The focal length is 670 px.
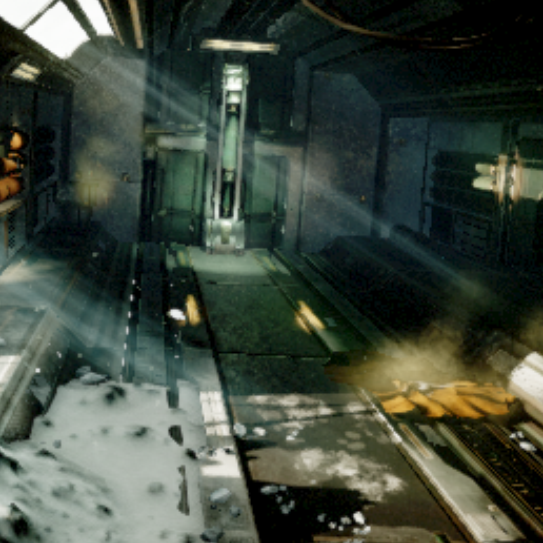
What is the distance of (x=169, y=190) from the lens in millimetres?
14695

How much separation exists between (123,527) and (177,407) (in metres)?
2.10

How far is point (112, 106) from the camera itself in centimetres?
1404

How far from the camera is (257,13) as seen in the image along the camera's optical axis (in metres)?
11.4

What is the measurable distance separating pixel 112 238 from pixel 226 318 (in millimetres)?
5688

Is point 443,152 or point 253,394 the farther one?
point 443,152

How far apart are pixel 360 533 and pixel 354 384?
261 cm

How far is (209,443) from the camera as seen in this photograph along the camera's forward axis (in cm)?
584

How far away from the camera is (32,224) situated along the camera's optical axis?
442 inches

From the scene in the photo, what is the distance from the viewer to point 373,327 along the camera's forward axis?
32.5 ft

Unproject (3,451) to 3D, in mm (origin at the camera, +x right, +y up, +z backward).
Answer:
(-1749, -1151, -4376)

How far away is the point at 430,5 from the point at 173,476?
19.4 ft

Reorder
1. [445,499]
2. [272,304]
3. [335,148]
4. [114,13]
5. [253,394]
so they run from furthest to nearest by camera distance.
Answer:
[335,148] > [272,304] > [114,13] > [253,394] > [445,499]

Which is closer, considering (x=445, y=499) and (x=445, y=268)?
(x=445, y=499)

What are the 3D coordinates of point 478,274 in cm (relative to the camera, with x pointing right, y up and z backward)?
(350, 3, -1224)

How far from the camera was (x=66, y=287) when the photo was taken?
8872 mm

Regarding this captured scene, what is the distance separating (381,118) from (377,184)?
1.46 meters

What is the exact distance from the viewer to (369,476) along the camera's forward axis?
5.72 m

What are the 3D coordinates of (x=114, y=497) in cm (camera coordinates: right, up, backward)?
(-109, -152, -474)

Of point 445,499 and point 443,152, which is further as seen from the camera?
point 443,152

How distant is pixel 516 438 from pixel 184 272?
6702mm

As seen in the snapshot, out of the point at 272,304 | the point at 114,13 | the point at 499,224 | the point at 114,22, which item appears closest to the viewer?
the point at 114,13

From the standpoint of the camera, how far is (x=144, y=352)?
7877 millimetres
